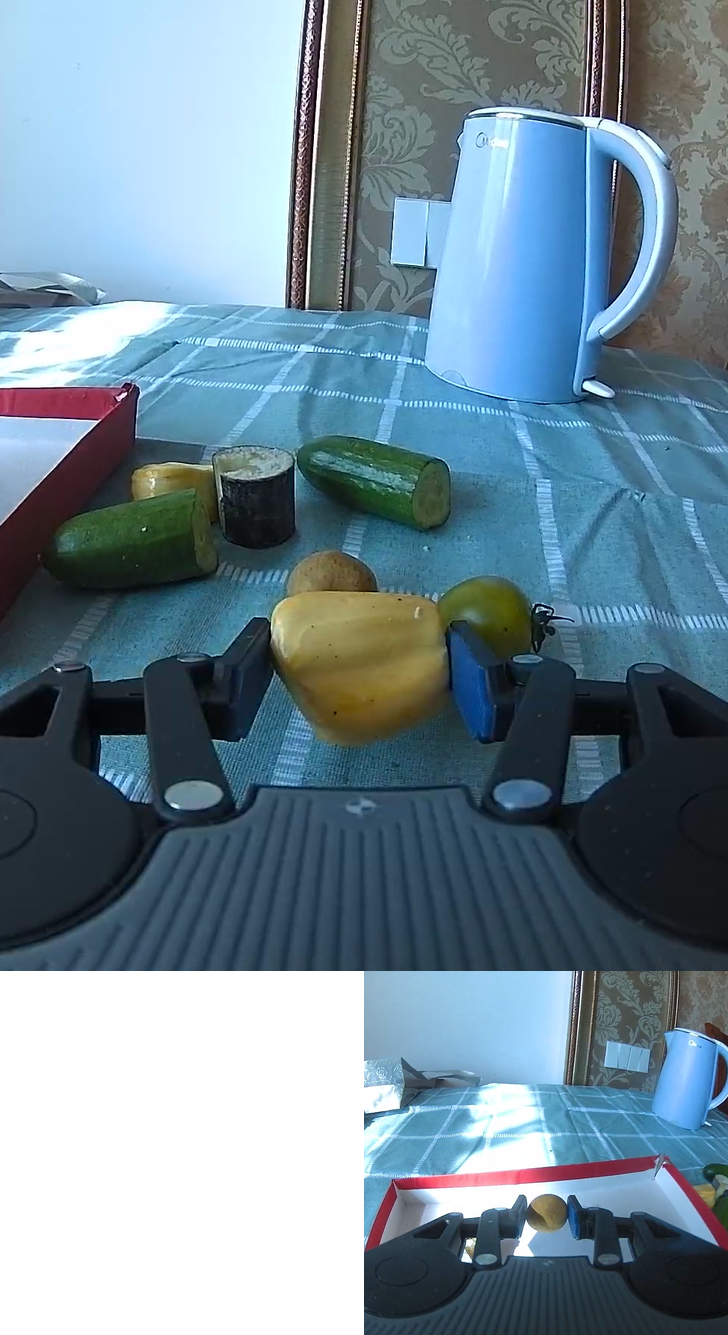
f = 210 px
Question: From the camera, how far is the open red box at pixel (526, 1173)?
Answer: 0.210 m.

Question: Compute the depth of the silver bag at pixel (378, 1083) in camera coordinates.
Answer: 0.348 m.

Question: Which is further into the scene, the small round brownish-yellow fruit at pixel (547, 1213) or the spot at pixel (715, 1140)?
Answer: The spot at pixel (715, 1140).

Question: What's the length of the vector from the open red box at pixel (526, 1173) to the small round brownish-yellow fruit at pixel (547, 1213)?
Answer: 0.080 m.

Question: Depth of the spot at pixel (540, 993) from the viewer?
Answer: 0.489 m.

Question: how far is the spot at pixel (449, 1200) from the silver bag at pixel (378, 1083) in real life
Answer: 0.389 m.

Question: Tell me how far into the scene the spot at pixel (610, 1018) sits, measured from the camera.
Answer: 0.539 m.

